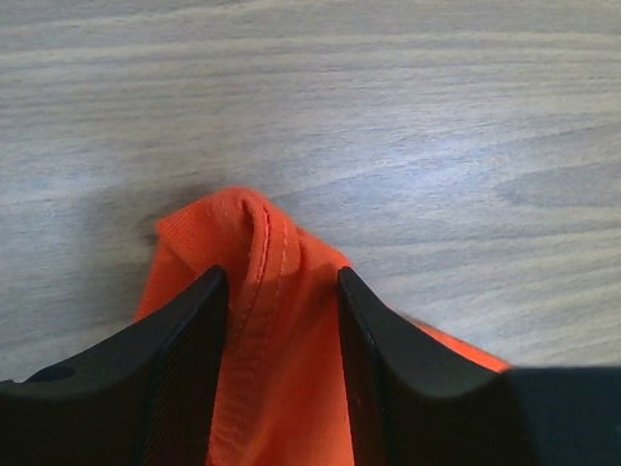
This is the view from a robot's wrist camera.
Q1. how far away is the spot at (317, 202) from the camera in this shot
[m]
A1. 0.168 metres

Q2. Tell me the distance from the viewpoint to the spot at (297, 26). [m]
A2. 0.159 metres

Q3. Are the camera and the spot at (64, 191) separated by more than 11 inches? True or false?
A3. False

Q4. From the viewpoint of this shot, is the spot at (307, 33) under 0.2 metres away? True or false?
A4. True

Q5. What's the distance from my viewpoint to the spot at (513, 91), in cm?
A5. 18.5 centimetres

